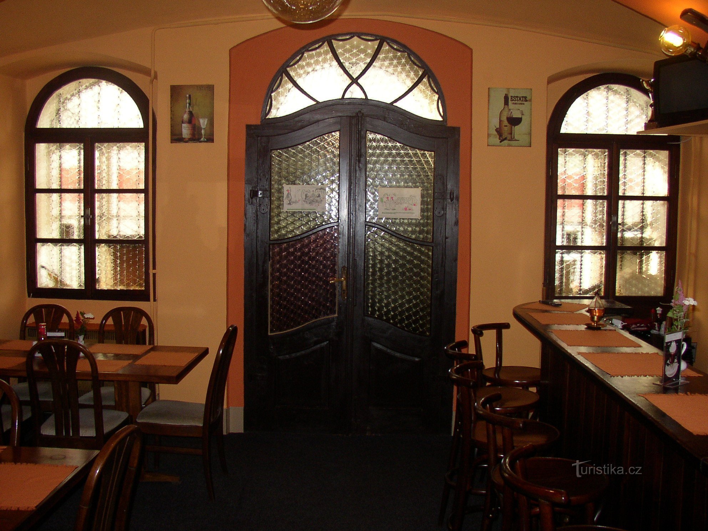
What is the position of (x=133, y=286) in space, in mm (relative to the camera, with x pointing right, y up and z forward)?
(-1815, -172, 4734)

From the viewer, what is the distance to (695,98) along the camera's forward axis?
3305mm

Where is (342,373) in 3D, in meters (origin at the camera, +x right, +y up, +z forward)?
(-0.09, -0.79, 4.22)

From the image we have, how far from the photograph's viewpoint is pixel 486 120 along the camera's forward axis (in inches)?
163

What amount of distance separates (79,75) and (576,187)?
4135 millimetres

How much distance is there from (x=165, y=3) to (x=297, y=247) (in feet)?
6.12

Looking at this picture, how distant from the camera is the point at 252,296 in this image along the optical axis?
421 centimetres

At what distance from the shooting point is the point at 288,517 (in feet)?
9.96

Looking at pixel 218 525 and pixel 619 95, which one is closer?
pixel 218 525

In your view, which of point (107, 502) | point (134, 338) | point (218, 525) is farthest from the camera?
point (134, 338)

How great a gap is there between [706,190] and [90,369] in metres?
4.51

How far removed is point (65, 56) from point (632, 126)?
14.7ft

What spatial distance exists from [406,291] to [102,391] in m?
2.19

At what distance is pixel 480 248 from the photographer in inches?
165

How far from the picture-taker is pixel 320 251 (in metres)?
4.20

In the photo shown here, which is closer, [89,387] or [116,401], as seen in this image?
[116,401]

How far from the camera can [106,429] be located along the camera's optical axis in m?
3.12

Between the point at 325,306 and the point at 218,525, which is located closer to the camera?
the point at 218,525

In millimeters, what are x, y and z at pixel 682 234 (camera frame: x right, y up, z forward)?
(2665, 250, 4656)

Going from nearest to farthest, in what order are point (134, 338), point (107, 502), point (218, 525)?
point (107, 502), point (218, 525), point (134, 338)

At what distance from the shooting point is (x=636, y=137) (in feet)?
15.1

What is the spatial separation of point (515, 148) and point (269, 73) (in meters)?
1.87

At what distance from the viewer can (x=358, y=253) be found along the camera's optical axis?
4.19 m
